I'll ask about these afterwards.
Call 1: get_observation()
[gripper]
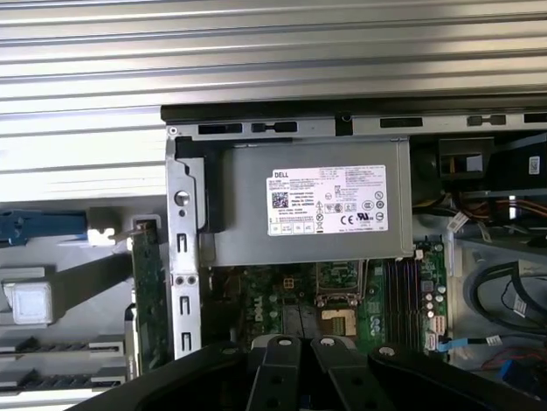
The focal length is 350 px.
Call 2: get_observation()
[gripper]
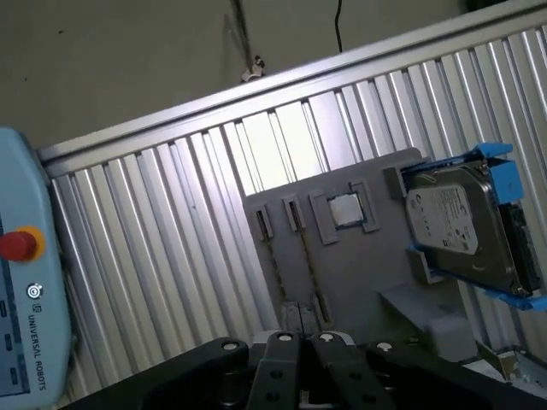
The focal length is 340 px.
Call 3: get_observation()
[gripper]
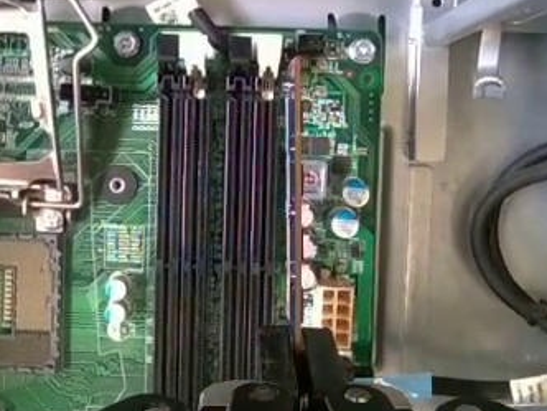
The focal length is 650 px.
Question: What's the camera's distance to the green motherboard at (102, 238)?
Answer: 202 mm.

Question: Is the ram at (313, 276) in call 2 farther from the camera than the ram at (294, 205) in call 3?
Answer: Yes.

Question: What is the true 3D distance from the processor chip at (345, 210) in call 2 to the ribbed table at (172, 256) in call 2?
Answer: 202 mm.

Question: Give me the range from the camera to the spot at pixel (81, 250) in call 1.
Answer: 370 mm.

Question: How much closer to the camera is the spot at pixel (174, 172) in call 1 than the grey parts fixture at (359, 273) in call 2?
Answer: 169 mm.

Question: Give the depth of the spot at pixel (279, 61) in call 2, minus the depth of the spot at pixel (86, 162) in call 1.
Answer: 737 mm.

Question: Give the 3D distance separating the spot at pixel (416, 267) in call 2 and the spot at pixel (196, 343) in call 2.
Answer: 256 mm.

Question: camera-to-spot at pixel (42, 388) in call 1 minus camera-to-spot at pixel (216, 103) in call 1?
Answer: 148 mm.

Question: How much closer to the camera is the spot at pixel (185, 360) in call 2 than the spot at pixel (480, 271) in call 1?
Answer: 283 mm.

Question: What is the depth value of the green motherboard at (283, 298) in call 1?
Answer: 365 mm.

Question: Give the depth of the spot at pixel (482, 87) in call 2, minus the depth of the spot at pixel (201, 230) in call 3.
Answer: 187 mm.

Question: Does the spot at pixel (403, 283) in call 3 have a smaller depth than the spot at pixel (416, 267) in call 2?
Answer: Yes.

